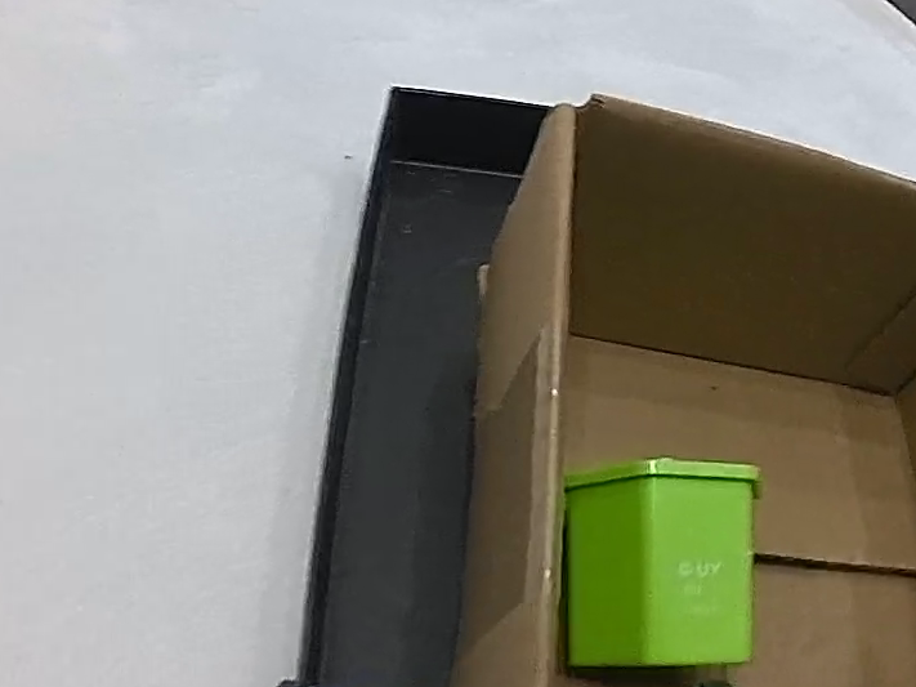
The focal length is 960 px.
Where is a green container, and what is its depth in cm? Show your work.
Pixel: (657, 535)
Opposite edges: (661, 458), (661, 665)
Size in pixels = 665 − 458 = 207 px
True size ≈ 4.7 cm
Depth = focal length × true size / size in pixels = 960 × 4.7 / 207 = 21.8 cm
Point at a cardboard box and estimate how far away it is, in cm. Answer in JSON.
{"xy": [693, 290], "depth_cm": 26.4}
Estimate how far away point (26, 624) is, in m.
0.235
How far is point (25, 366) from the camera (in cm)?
26.9
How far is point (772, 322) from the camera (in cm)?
27.3
